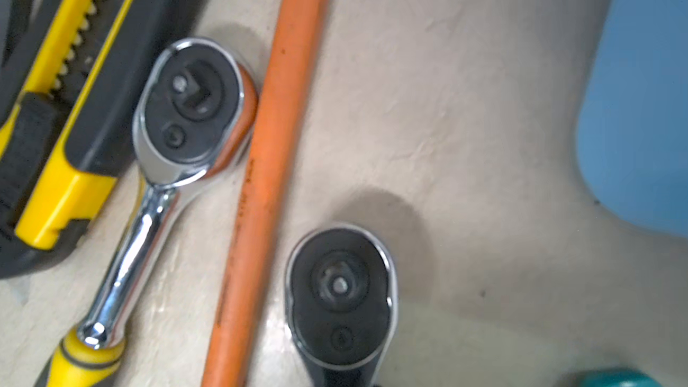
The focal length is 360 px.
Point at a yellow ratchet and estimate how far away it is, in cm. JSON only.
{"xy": [192, 112], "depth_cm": 8.8}
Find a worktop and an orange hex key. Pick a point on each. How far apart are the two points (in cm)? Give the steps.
Worktop: at (473, 128), depth ≈ 9.2 cm
Orange hex key: at (258, 226), depth ≈ 9.2 cm
Difference across the image ≈ 6.0 cm
Depth difference = 9.2 - 9.2 = 0.0 cm
Distance = √(difference across the image² + depth difference²) = √(6.0² + 0.0²) = 6.0 cm
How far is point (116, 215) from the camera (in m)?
0.11
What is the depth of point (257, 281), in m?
0.10
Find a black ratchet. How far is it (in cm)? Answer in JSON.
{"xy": [339, 299], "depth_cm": 8.1}
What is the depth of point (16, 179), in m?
0.09
